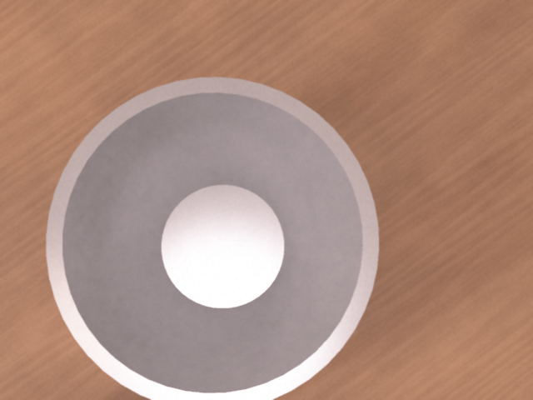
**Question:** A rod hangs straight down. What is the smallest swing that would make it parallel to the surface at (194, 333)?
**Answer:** 26°

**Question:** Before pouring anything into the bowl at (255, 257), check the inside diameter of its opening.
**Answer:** 9 cm

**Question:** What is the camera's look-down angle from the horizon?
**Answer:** 85°

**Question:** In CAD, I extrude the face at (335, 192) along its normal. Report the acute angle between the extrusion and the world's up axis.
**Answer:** 67°

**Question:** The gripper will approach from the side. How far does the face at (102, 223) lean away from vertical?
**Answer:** 24°

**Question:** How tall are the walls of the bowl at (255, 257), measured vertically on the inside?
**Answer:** 5 cm

